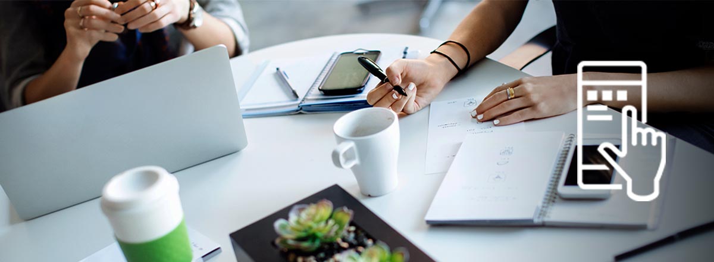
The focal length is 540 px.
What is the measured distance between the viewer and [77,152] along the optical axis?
865 mm

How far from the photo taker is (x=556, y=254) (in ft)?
2.08

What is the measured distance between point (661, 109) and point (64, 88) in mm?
1347

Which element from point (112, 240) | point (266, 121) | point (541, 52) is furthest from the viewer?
point (541, 52)

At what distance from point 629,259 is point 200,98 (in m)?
0.67

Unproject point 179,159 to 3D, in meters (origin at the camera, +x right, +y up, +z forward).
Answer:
(-0.31, -0.05, 0.94)

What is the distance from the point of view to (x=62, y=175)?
0.87m

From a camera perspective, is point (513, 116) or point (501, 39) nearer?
point (513, 116)

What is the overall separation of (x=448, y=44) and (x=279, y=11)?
3.05 m

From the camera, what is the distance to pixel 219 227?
2.60ft

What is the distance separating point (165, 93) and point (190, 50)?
74cm

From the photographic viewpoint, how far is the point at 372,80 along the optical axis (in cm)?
112

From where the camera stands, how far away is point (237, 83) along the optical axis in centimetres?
126

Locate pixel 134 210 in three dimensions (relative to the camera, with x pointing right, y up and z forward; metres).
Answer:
(-0.24, -0.09, 0.59)

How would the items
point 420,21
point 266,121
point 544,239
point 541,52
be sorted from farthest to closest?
point 420,21
point 541,52
point 266,121
point 544,239

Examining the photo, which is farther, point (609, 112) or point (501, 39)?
point (501, 39)

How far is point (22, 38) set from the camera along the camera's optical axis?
145cm

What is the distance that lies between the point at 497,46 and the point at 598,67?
0.22m

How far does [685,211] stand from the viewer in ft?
2.12

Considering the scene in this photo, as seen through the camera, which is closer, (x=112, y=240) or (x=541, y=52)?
(x=112, y=240)

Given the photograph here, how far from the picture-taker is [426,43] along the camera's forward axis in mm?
1315

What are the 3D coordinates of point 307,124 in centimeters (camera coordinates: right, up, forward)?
(-10, 1, 105)

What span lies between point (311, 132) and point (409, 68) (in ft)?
0.74
